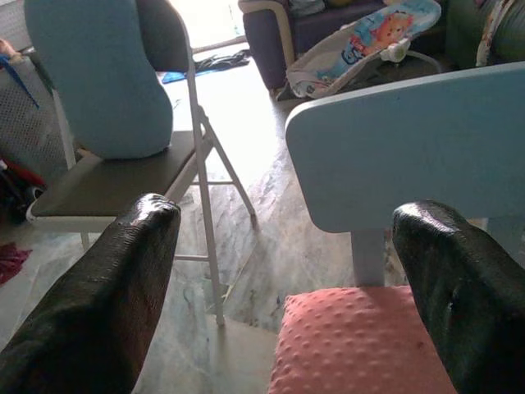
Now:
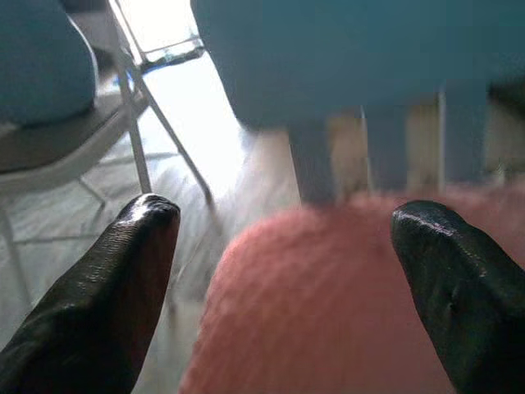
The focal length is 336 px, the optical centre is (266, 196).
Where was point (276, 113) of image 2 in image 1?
[345, 220]
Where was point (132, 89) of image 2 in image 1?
[201, 133]
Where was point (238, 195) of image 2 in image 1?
[281, 221]
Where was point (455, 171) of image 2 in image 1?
hidden
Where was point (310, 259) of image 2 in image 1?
[365, 344]
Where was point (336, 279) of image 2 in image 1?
[385, 365]
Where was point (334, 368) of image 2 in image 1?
out of view
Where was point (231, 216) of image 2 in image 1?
[275, 239]
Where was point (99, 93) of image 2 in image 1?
[172, 133]
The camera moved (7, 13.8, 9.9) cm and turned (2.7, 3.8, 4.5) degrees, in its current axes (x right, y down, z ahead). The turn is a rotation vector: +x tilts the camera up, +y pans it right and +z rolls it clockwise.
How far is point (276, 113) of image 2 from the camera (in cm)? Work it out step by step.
In image 1: (345, 220)
Lens distortion: small
With the camera's turn undone = (345, 220) rotated by (-2.7, -3.8, -4.5) degrees = (324, 230)
Parallax in y = 230 - 113 = 117 px
Pixels from centre = 230 - 196 = 34 px
Depth = (focal length * move down - pixels from centre * move ahead) / parallax = (336 * 13.8 - 34 * 9.9) / 117 = (4636.8 - 336.6) / 117 = 4300.2 / 117 = 36.8 cm
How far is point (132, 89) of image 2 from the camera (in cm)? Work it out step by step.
In image 1: (201, 133)
Lens distortion: small
With the camera's turn undone = (201, 133) rotated by (-2.7, -3.8, -4.5) degrees = (174, 155)
Parallax in y = 155 - 89 = 66 px
Pixels from centre = 155 - 196 = -41 px
Depth = (focal length * move down - pixels from centre * move ahead) / parallax = (336 * 13.8 - (-41) * 9.9) / 66 = (4636.8 - (-405.9)) / 66 = 5042.7 / 66 = 76.4 cm
